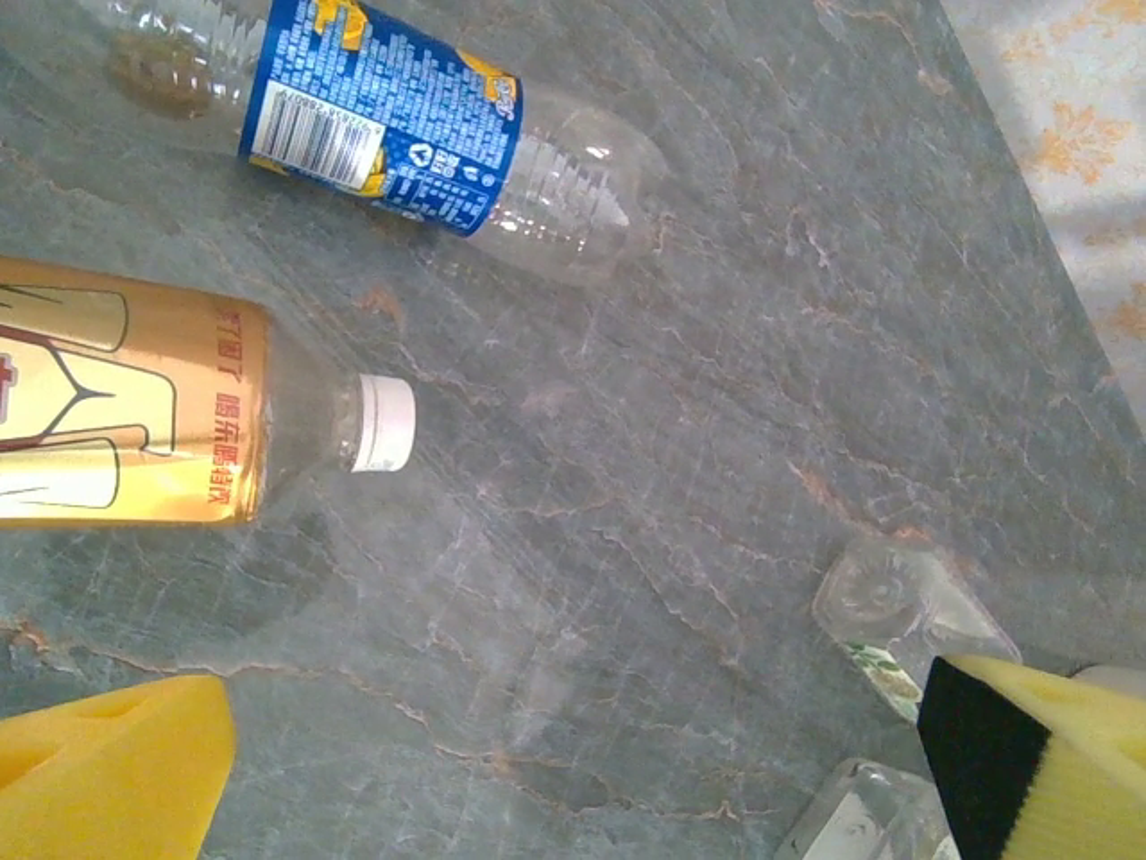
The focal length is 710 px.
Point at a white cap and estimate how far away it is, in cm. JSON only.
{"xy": [387, 398], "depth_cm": 21.3}
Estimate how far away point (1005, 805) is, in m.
0.07
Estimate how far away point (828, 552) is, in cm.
37.3
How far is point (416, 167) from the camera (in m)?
0.22
